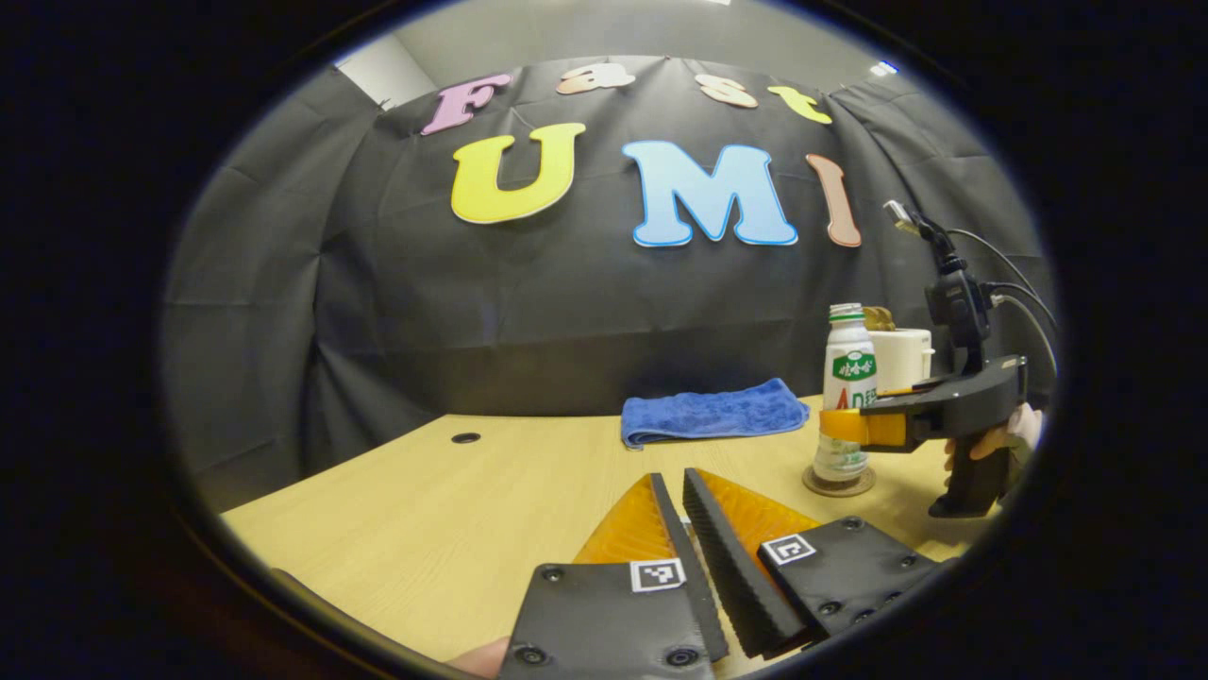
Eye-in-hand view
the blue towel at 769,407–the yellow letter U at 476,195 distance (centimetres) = 82
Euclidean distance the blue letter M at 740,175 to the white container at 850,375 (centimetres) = 60
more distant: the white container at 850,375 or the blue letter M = blue letter M
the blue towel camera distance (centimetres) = 47
